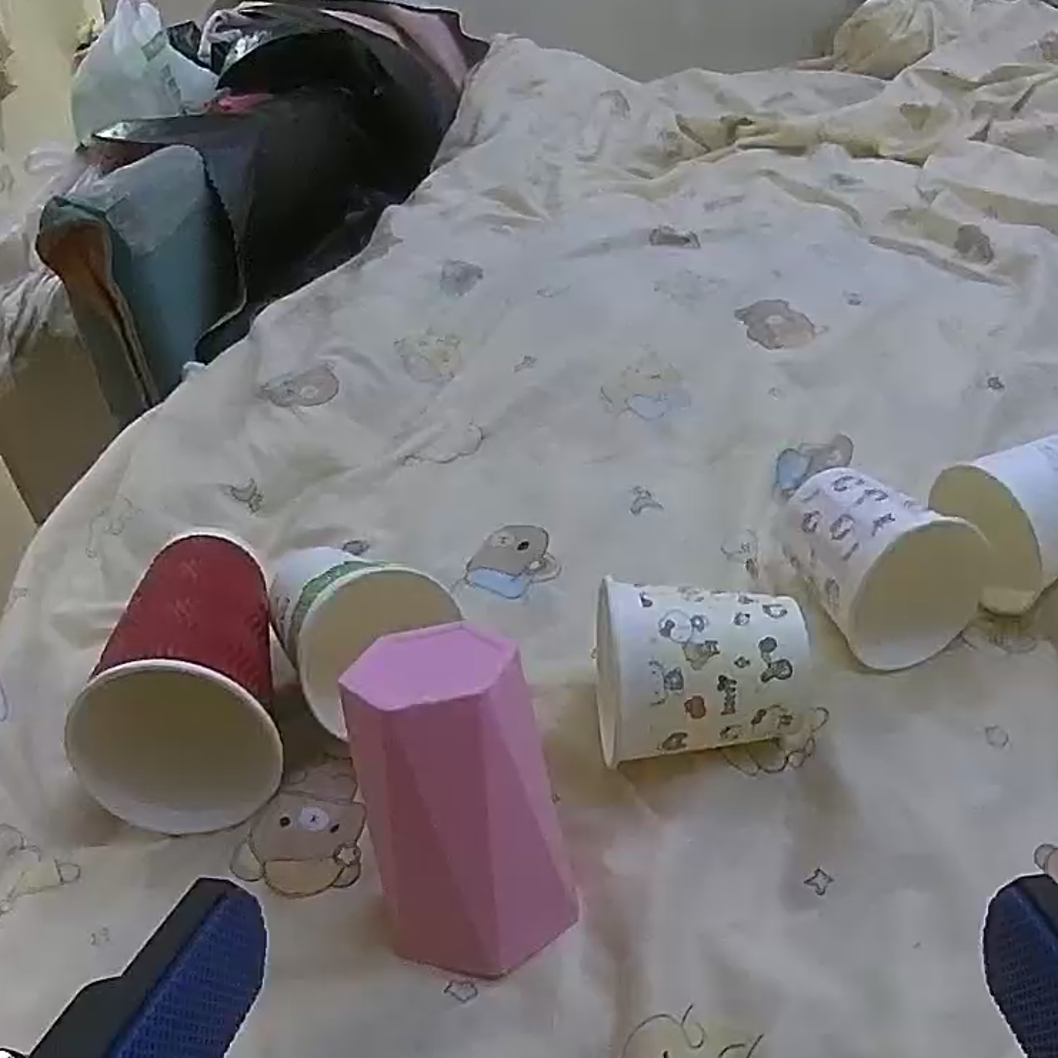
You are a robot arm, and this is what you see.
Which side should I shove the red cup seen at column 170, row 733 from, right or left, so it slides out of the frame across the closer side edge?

right

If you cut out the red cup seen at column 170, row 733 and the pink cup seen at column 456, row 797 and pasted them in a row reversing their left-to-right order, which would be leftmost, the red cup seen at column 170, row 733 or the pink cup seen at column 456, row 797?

the pink cup

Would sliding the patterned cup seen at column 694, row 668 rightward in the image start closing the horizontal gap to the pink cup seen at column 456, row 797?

no

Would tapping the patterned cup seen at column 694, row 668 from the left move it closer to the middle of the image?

no

